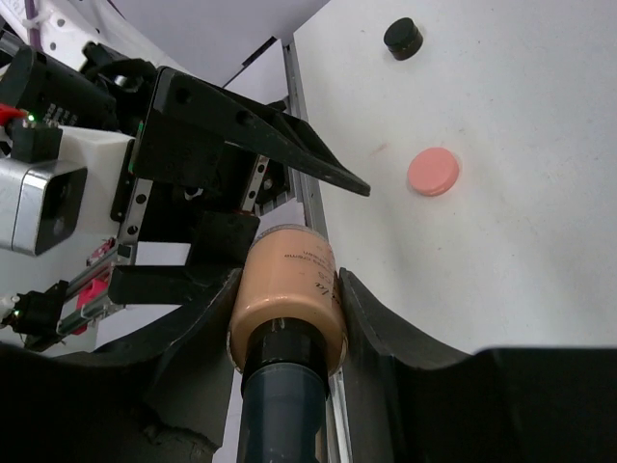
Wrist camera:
<question>how far between the peach foundation bottle at (x=286, y=280) and the pink round compact at (x=433, y=171)
Give it in centimeters.</question>
<answer>35</answer>
<question>Estimate the depth separation of the pink round compact at (x=433, y=171) relative to the peach foundation bottle at (x=286, y=280). Give it in centimeters.</question>
<answer>31</answer>
<question>Find the depth of the point at (x=200, y=154). Give it in centimeters.</question>
<answer>22</answer>
